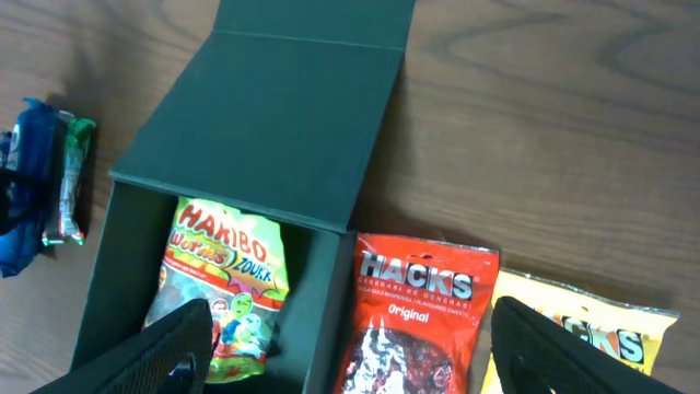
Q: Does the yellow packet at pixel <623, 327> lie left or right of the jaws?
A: Right.
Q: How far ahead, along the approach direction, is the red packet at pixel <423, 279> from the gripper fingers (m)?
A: 0.156 meters.
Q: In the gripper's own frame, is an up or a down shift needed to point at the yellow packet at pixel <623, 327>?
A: Down.
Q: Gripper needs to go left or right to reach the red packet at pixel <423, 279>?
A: Right.
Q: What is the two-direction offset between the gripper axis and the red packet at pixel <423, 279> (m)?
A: Right: 0.060 meters, down: 0.106 meters.
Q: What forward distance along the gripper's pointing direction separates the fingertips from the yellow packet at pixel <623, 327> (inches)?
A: 4.7 inches.
